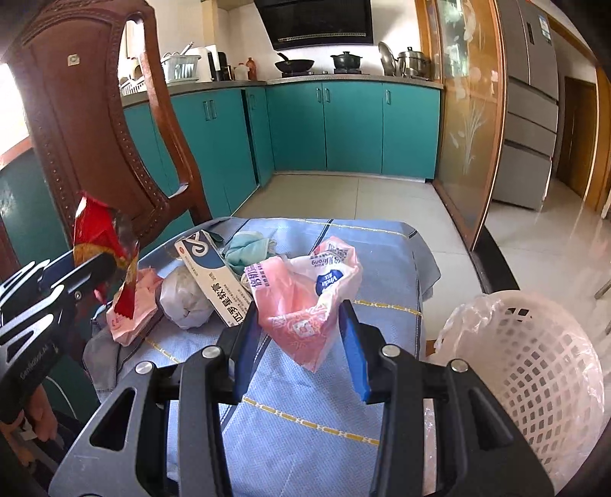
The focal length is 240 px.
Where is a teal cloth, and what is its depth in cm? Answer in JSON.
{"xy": [249, 247], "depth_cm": 30.3}
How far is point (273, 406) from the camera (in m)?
0.180
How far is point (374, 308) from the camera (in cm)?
26.0
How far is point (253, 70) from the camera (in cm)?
167.6
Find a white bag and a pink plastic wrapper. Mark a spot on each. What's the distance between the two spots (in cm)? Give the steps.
White bag: pixel (183, 301), depth ~ 23.1 cm
Pink plastic wrapper: pixel (298, 294), depth ~ 11.9 cm
Offset across the image ~ 13.3 cm
Depth offset = 23.1 - 11.9 = 11.2 cm
Total distance = sqrt(offset across the image**2 + depth offset**2) = sqrt(13.3**2 + 11.2**2) = 17.4 cm
